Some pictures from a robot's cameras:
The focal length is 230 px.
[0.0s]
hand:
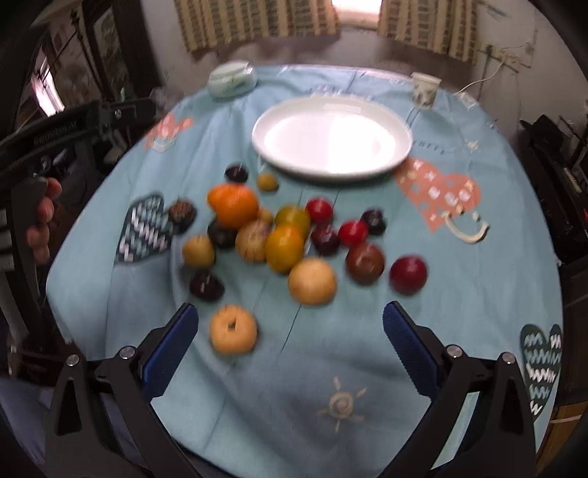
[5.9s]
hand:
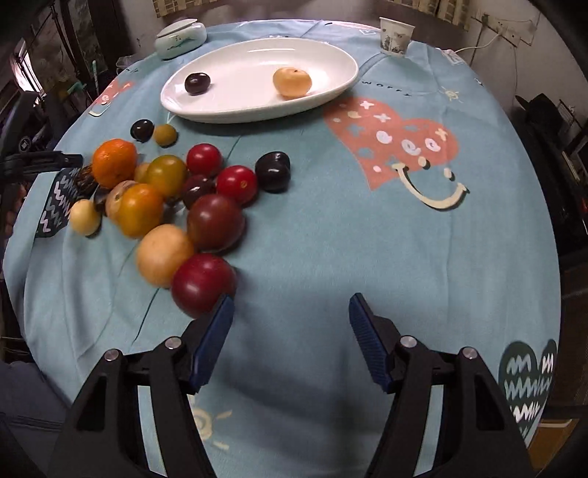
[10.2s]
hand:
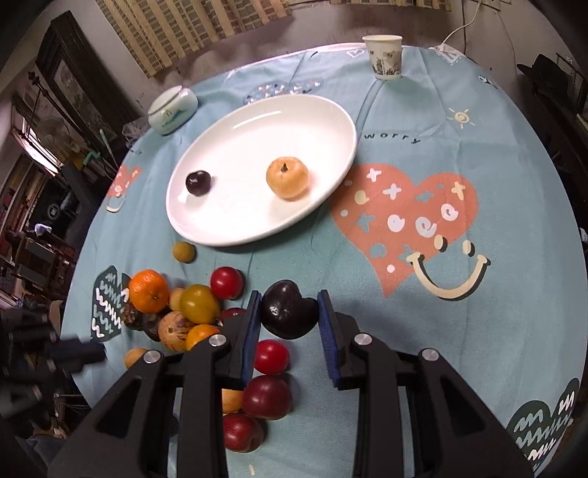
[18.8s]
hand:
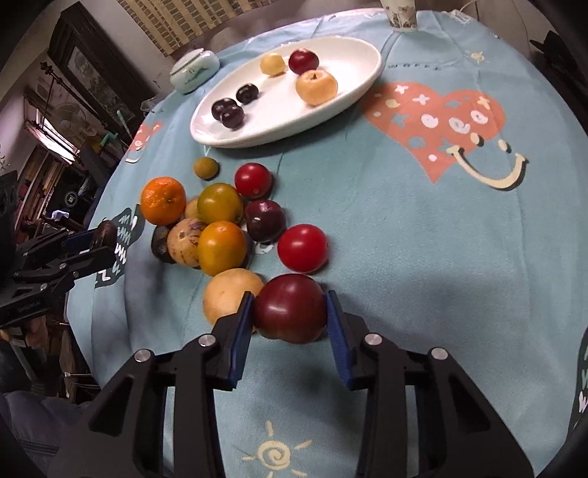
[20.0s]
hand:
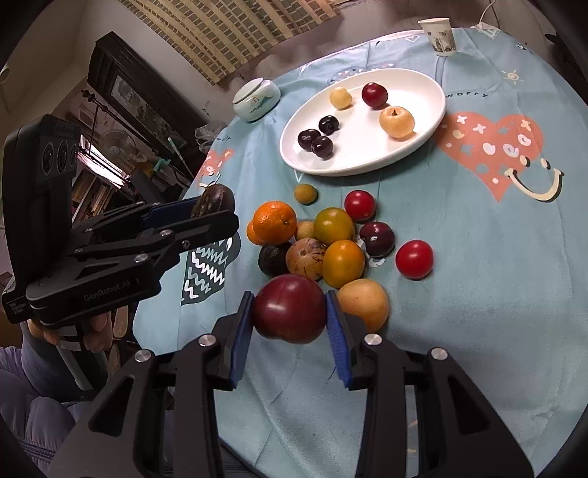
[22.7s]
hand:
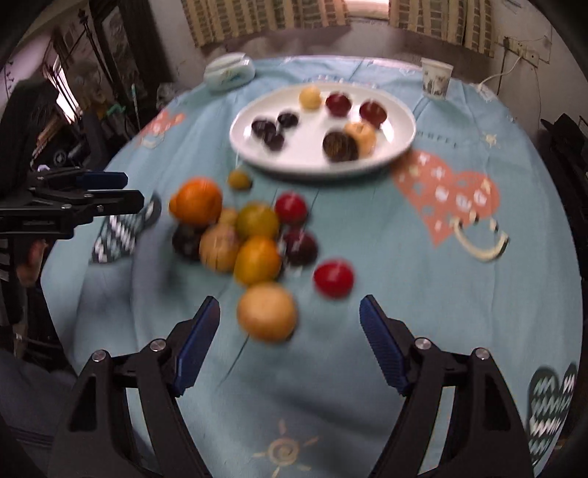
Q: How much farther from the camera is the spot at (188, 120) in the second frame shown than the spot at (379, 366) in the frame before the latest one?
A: 0.158 m
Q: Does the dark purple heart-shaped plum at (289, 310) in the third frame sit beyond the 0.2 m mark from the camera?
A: nope
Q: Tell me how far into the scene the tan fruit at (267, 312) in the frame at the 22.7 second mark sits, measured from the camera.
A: 0.149 m
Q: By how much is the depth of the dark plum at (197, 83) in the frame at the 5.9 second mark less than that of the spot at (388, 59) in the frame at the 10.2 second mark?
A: 0.041 m
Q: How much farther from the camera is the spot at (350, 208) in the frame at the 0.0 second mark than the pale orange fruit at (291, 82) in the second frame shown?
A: 0.071 m
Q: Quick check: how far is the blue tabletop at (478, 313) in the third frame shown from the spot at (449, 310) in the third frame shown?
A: 0.029 m
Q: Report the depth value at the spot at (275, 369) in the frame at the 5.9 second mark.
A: 0.122 m
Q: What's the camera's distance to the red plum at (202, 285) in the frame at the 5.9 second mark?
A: 0.112 m
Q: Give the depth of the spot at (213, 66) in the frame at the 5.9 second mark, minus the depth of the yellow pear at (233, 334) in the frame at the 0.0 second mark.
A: 0.098 m
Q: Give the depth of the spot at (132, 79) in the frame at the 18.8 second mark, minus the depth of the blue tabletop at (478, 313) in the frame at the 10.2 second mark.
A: 0.835 m
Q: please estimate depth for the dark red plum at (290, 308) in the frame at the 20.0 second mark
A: 0.102 m
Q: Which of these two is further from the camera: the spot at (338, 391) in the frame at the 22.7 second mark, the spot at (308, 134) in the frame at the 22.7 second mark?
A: the spot at (308, 134) in the frame at the 22.7 second mark
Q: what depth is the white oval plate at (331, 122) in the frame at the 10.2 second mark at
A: 0.251 m
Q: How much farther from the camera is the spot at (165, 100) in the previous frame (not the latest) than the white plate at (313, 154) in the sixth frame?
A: 0.961 m
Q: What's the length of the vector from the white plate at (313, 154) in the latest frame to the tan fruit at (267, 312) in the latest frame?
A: 0.196 m
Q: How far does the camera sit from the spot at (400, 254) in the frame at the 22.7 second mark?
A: 0.185 m
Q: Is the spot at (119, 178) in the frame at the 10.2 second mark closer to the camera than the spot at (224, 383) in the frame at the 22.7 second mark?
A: nope
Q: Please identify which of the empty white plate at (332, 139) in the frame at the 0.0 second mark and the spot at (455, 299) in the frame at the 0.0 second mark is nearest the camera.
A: the spot at (455, 299) in the frame at the 0.0 second mark
